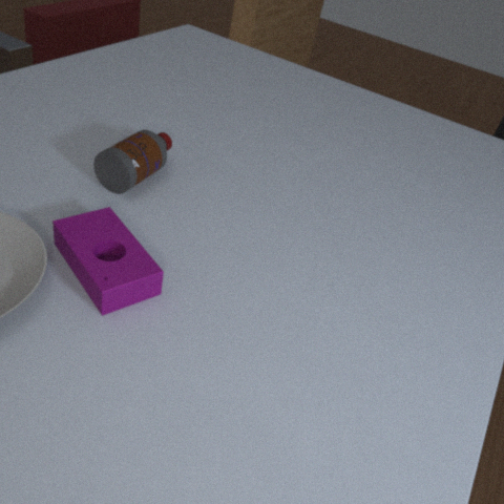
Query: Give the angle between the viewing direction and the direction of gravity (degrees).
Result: 52
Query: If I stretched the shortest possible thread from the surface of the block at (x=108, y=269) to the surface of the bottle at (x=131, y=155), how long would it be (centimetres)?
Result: 7
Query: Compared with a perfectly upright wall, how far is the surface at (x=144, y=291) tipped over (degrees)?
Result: 0
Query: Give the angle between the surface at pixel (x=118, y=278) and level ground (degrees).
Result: 0
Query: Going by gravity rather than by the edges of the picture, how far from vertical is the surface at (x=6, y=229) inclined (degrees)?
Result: 59
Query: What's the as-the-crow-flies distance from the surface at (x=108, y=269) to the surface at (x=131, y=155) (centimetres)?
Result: 21
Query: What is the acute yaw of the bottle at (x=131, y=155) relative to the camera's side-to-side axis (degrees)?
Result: 63
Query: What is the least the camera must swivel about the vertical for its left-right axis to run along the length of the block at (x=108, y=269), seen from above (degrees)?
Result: 52
